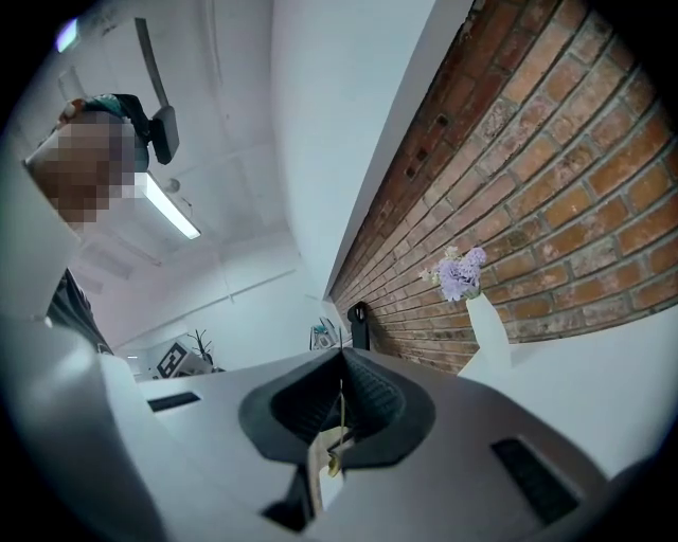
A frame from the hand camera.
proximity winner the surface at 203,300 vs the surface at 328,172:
the surface at 328,172
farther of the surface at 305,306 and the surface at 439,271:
the surface at 305,306
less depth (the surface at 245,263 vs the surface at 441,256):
the surface at 441,256
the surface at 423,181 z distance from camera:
0.445 m
